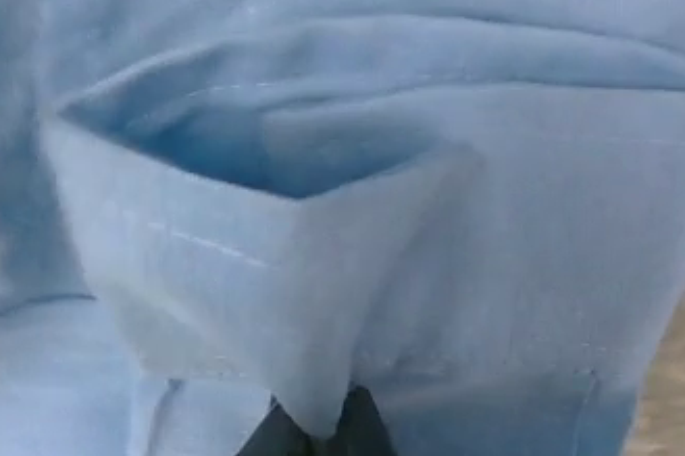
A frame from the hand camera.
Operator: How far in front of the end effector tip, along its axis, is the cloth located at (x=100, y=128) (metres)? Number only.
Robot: 0.014
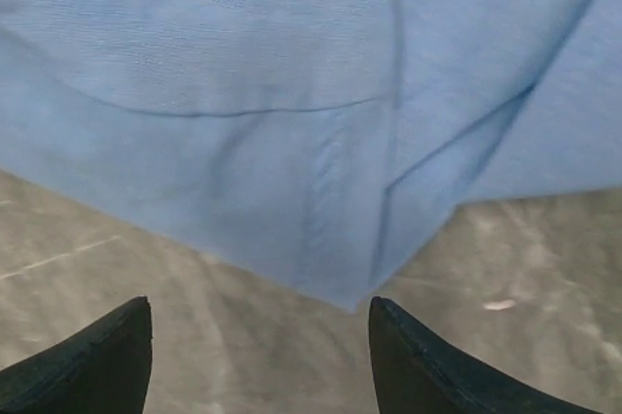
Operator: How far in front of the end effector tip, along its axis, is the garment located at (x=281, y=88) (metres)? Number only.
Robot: 0.030
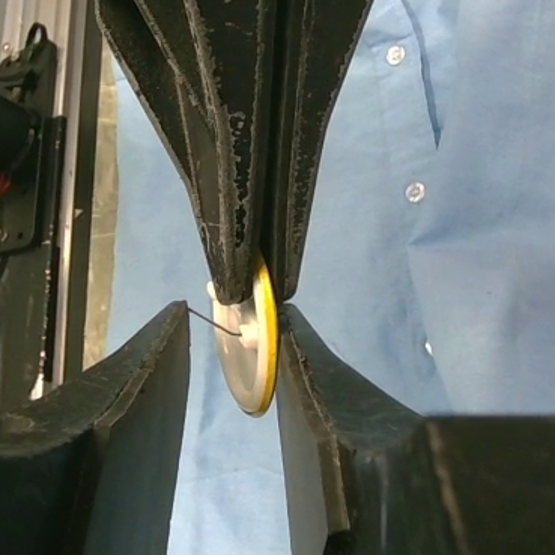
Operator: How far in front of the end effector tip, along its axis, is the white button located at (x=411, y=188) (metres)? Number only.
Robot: 0.154
